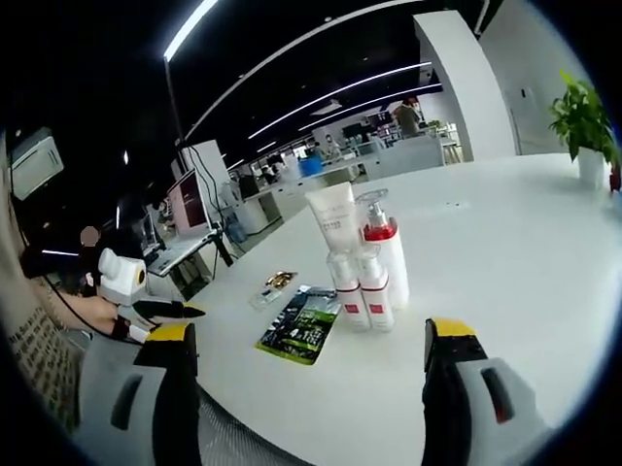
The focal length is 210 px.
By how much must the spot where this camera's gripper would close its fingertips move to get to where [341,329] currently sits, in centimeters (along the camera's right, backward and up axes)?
(3.4, -13.7, -8.3)

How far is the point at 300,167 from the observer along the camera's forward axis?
117.95 inches

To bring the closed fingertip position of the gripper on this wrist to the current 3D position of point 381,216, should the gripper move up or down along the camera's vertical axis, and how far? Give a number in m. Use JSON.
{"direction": "up", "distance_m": 0.072}

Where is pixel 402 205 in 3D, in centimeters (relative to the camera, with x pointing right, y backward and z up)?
(29.8, -60.4, 8.6)

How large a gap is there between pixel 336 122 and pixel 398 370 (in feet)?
18.661

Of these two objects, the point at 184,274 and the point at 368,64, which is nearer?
the point at 184,274

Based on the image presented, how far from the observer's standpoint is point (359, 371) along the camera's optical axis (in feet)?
0.628

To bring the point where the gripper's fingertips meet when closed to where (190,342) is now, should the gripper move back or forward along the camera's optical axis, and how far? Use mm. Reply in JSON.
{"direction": "back", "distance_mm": 50}

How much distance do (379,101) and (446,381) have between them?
5687 millimetres

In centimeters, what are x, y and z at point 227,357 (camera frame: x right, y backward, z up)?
(-13.7, -27.6, -21.1)

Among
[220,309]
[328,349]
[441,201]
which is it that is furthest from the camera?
[441,201]

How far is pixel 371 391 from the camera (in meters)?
0.160

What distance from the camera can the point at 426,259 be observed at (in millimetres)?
324

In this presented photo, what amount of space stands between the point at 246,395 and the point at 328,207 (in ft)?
0.899

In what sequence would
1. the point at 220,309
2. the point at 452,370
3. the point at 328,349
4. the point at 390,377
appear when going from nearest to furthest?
the point at 452,370 < the point at 390,377 < the point at 328,349 < the point at 220,309

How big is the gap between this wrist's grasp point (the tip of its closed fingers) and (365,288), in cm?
9.4

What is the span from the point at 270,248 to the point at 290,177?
8.475ft

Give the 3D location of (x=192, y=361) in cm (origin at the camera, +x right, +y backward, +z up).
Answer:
(-5.3, -6.8, -5.9)

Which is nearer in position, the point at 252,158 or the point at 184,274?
the point at 184,274

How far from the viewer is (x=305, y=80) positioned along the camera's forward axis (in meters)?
3.156

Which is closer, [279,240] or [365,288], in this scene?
[365,288]

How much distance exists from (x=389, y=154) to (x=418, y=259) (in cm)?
107.2

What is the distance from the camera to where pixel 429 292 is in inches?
10.06

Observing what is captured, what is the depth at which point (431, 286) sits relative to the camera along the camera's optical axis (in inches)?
10.34

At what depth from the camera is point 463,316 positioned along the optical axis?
0.615ft

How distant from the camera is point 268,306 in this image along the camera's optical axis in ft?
1.262

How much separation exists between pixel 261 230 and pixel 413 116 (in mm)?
3676
